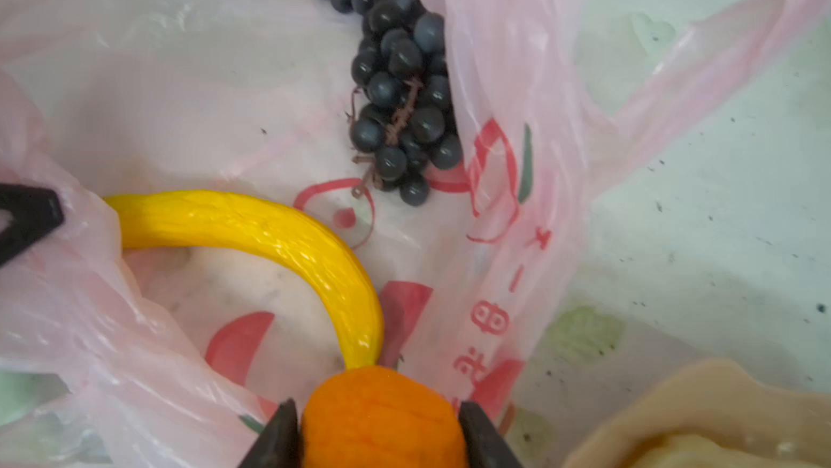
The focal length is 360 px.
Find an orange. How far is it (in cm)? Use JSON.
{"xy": [383, 455], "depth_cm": 7.3}
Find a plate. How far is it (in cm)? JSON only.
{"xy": [664, 394], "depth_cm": 13.9}
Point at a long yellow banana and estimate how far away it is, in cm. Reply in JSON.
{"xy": [264, 233], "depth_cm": 18.9}
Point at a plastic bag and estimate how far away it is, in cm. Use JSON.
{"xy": [58, 322], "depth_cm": 14.7}
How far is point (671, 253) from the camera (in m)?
0.22
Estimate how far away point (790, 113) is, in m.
0.26
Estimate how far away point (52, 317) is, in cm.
14.7
